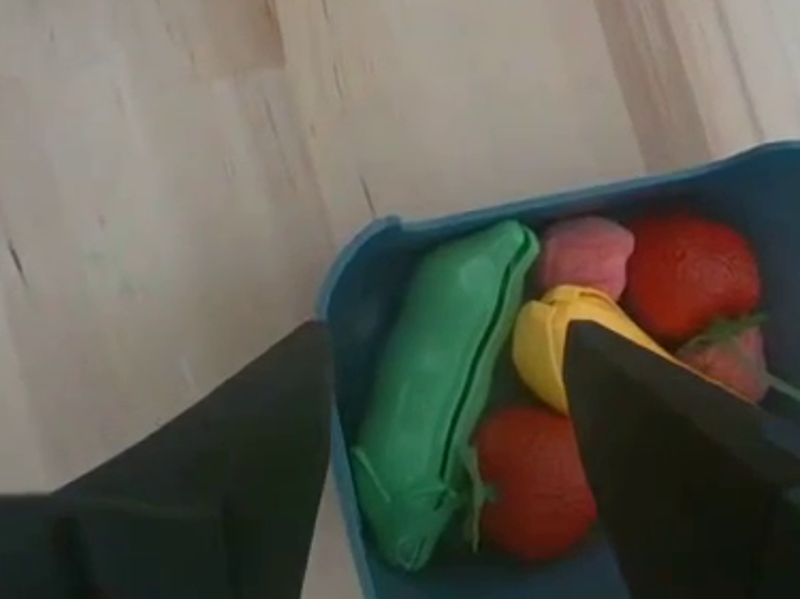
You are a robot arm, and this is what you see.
Q1. How far is the green pod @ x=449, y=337 beyond where the jaws currently end, along the gripper axis? [centimeters] A rough figure will do.
A1. 6 cm

Q2. Tell me the sideways distance I'd have to cover to line up with the blue tub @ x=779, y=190. [centimeters] A rough figure will do.
A2. 10 cm right

Q3. Advance the TCP 20 cm along its approach direction: would it remain short of the blue tub?
A3. no

